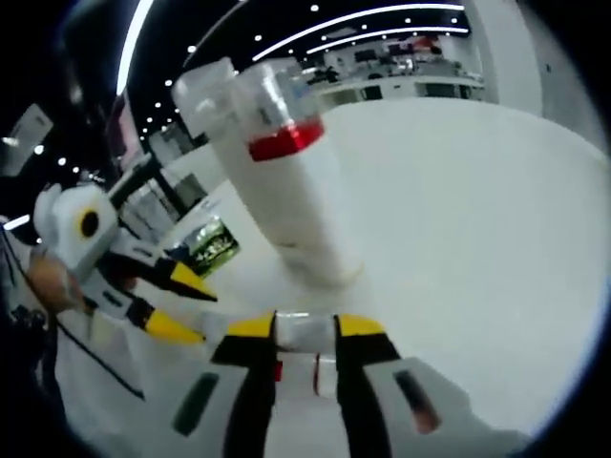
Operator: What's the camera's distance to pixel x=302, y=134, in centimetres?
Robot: Around 9.1cm.
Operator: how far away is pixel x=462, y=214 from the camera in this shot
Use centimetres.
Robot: Around 16.6cm.
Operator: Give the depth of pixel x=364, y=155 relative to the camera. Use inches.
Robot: Around 13.2in.
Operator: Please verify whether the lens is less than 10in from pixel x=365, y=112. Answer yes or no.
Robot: No.
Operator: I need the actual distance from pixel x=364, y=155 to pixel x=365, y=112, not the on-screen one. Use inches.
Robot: Around 15.9in.
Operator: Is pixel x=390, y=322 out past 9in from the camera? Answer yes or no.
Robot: No.
